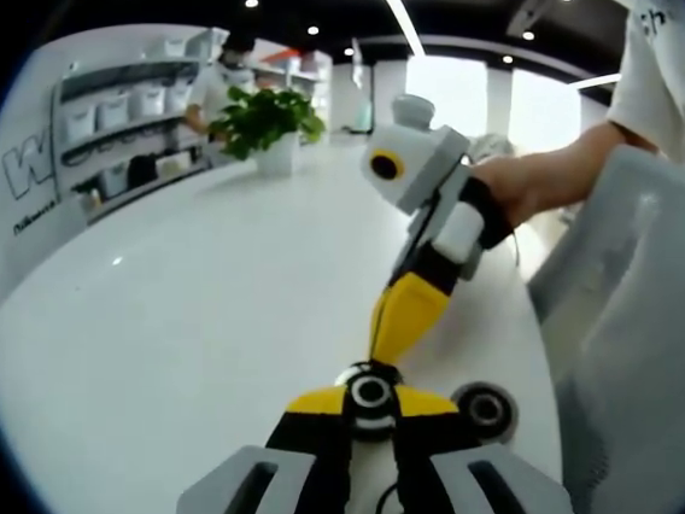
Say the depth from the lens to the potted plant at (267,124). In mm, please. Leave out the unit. 636
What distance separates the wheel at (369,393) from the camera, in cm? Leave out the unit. 12.0
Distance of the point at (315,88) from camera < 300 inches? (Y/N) Y
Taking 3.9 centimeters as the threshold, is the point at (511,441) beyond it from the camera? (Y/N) Y
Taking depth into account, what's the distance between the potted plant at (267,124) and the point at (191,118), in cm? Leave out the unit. 104.5
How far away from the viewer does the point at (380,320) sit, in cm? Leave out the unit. 14.1
